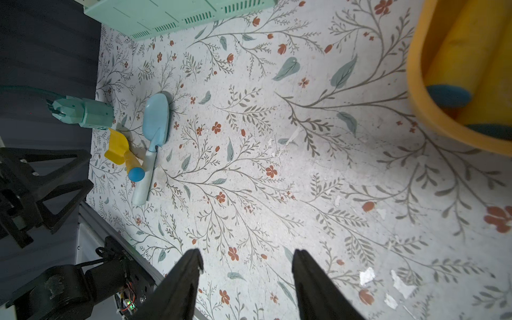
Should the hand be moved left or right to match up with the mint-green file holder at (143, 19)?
Hmm, left.
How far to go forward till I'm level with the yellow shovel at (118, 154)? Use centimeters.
30.6 cm from the fingertips.
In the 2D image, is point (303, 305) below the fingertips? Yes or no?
Yes.
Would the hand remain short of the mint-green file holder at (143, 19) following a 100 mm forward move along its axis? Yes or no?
yes
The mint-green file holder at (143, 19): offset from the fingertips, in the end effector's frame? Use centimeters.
The gripper should go 17.7 cm to the left, 14.5 cm up and 29.6 cm forward.
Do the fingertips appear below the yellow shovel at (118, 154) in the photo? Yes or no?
Yes.
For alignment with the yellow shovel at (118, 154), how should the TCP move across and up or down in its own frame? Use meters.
To center the yellow shovel at (118, 154) on the tool axis, the gripper moves 0.301 m to the left and 0.090 m down.
